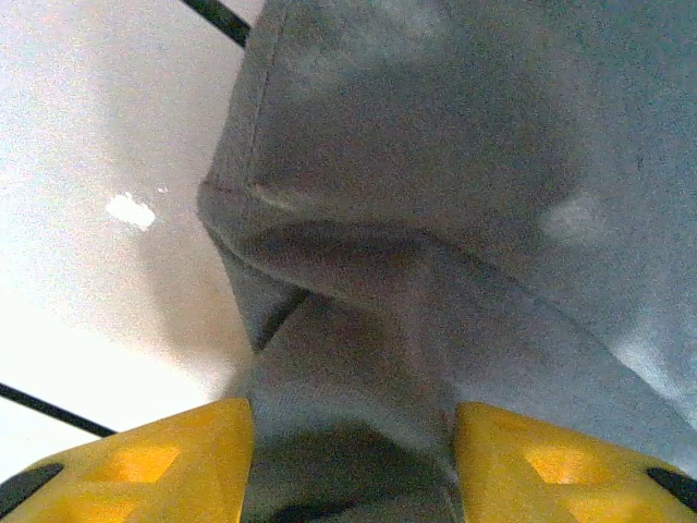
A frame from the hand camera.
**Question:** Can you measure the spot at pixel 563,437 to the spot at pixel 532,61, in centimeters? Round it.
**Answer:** ~7 centimeters

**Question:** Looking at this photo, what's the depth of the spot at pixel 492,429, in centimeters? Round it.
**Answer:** ~8 centimeters

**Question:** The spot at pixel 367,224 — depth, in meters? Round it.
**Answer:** ~0.09 meters

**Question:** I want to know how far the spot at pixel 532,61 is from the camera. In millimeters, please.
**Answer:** ~82 millimeters

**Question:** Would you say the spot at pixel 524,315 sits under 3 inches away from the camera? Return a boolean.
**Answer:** False

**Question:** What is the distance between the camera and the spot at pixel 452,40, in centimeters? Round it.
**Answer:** ~8 centimeters

